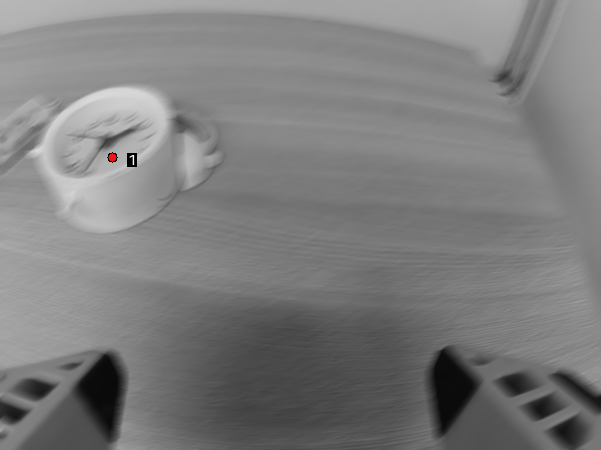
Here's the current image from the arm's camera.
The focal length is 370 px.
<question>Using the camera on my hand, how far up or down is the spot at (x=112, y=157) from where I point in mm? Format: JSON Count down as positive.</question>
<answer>{"down_mm": -16}</answer>
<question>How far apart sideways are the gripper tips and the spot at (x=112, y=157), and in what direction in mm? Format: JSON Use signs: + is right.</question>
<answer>{"right_mm": -93}</answer>
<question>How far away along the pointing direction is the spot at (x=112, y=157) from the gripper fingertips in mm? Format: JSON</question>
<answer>{"result_mm": 125}</answer>
